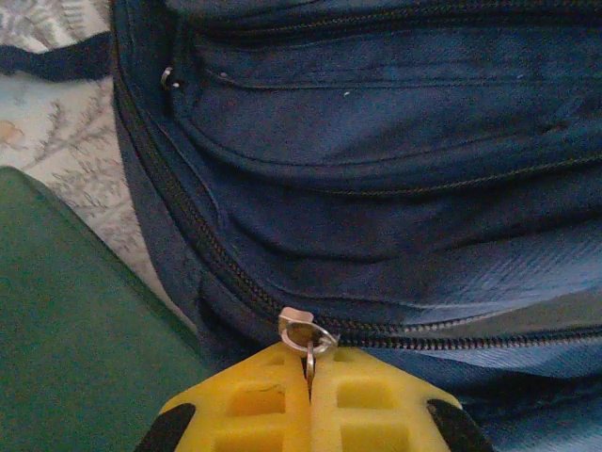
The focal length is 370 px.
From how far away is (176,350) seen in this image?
0.139 metres

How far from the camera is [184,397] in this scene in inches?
2.60

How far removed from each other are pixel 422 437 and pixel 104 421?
0.124 meters

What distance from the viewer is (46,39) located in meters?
0.196

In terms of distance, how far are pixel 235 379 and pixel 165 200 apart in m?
0.069

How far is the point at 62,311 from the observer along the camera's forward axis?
0.454 ft

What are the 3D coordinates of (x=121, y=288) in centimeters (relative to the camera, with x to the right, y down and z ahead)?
(-7.1, 2.4, 14.3)

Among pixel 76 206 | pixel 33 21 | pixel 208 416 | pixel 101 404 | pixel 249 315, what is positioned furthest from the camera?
pixel 33 21

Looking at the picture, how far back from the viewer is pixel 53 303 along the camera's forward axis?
5.46 inches

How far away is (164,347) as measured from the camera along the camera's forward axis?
0.139 m

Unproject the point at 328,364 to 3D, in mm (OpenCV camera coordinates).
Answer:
(5, 29, 76)

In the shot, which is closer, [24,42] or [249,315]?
[249,315]

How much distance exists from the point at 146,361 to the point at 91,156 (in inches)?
4.19

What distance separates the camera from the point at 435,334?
0.285 ft

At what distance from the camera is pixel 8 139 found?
179mm

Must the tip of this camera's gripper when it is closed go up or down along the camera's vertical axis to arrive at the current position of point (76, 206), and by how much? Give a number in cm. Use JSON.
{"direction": "up", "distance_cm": 4.4}

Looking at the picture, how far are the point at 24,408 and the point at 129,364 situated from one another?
37 millimetres

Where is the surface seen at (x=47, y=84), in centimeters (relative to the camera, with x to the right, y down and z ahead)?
(-13.4, -7.4, 18.9)

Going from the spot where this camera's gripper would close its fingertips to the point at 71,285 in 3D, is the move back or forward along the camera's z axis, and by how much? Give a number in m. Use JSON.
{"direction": "forward", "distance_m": 0.047}

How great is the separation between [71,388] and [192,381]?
0.141 ft

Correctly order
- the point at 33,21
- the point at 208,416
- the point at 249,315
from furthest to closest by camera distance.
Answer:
1. the point at 33,21
2. the point at 249,315
3. the point at 208,416

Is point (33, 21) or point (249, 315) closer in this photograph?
point (249, 315)

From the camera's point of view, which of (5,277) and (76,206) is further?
(76,206)

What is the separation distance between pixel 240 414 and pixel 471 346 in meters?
0.056

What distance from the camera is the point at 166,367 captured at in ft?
0.449

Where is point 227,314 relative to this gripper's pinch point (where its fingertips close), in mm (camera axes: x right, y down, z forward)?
(-24, -9, 12)

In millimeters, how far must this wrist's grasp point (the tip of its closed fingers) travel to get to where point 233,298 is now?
27
